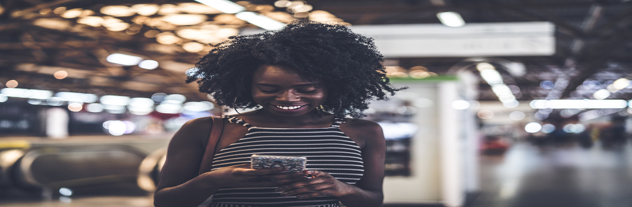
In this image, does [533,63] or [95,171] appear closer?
[95,171]

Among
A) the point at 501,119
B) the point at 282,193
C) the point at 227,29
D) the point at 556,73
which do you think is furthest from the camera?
the point at 501,119

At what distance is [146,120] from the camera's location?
66.3 ft

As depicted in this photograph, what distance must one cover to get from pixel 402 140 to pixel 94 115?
10.6 m

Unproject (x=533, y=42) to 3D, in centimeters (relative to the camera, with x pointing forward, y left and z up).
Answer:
(624, -305, 85)

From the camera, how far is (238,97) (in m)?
1.51

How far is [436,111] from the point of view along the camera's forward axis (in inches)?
262

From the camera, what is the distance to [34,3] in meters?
9.41

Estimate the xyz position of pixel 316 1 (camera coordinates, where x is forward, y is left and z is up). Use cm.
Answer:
(768, 0, 177)

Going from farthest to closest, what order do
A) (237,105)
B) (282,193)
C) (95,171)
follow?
(95,171), (237,105), (282,193)

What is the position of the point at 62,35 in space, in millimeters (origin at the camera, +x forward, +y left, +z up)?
(13289, 7576, 2023)

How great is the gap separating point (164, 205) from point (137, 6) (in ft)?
30.6

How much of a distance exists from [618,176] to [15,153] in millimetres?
13050

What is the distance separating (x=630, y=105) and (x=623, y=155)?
1308 centimetres

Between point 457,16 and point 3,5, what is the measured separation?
901 centimetres

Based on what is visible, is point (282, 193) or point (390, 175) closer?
point (282, 193)

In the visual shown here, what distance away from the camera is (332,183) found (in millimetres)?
1221

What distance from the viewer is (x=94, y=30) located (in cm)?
1220

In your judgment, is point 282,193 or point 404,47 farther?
point 404,47

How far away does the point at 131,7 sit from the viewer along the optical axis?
980 centimetres

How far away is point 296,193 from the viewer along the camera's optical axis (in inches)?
46.3

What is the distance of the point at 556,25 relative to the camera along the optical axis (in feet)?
30.9

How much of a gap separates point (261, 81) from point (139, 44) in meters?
12.9
